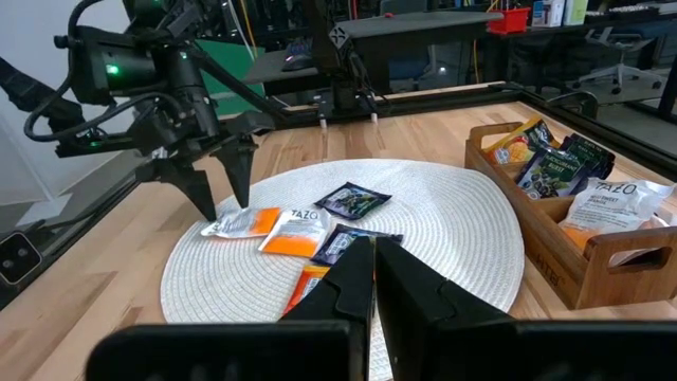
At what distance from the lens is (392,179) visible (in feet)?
1.56

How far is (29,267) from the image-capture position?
370mm

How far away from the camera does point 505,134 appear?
48.5 cm

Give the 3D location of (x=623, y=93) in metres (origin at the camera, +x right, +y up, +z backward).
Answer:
(2.892, 1.023, -3.481)

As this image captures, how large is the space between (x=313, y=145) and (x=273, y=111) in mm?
168

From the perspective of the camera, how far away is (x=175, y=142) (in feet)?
1.30

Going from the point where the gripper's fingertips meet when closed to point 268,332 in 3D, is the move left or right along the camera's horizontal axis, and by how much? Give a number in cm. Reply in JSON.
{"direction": "left", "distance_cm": 1.8}

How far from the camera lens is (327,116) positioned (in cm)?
72.1

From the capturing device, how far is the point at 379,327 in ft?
0.86

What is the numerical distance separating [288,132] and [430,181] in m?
0.37

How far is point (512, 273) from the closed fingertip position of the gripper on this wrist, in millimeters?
231

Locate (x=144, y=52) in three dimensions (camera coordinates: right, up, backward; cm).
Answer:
(-22.3, 15.9, -38.3)

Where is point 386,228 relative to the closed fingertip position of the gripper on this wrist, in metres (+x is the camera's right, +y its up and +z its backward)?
(0.039, -0.020, -0.269)

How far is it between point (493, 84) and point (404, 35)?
348mm

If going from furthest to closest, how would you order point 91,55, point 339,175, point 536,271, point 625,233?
1. point 339,175
2. point 91,55
3. point 536,271
4. point 625,233

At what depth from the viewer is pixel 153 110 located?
0.37m

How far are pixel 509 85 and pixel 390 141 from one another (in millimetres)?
385

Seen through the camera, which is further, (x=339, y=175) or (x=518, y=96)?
(x=518, y=96)

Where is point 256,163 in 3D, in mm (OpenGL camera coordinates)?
(-148, 51, -594)

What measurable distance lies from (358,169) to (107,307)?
0.35 m

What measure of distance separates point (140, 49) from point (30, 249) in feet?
0.83

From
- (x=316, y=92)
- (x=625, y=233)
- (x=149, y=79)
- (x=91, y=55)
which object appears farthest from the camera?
(x=316, y=92)

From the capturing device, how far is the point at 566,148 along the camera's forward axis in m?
0.34

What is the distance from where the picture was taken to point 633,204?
10.16 inches

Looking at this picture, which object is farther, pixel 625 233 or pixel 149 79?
pixel 149 79

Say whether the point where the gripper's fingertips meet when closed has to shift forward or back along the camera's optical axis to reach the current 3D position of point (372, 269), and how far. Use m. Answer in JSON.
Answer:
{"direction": "back", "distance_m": 0.027}

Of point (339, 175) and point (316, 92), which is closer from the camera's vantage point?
point (339, 175)
